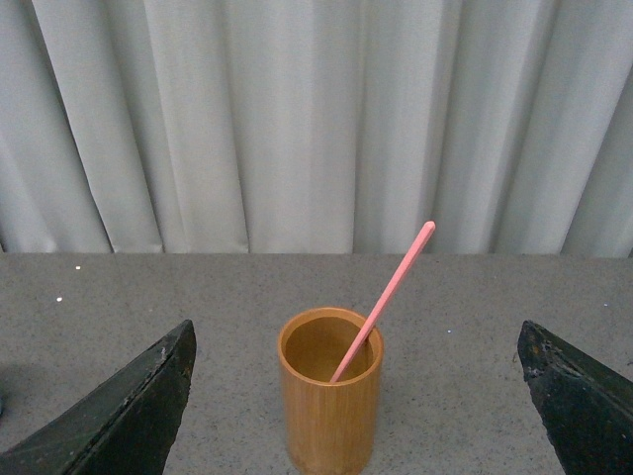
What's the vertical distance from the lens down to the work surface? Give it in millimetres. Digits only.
350
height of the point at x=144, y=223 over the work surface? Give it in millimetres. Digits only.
54
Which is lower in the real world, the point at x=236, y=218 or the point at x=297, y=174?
point at x=236, y=218
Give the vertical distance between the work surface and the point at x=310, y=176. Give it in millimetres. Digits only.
134
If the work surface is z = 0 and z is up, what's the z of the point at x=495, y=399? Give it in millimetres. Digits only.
0
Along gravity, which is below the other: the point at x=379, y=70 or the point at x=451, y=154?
point at x=451, y=154
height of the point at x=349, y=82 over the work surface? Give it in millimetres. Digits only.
257
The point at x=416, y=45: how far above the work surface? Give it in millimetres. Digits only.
300
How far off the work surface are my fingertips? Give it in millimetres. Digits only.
278
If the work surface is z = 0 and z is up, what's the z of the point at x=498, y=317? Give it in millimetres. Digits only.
0
